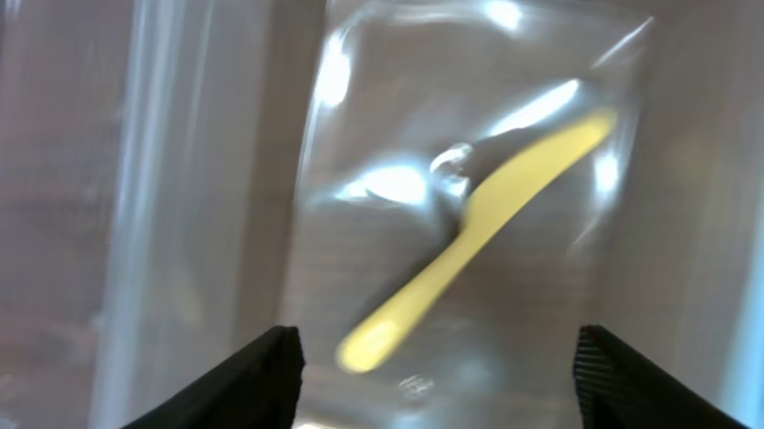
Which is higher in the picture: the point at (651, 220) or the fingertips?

The point at (651, 220).

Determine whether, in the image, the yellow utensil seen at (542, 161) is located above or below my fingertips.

Above.

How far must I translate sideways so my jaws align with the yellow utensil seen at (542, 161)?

Right: 2.1 inches.

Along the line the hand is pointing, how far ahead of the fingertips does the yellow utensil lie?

5.2 inches.

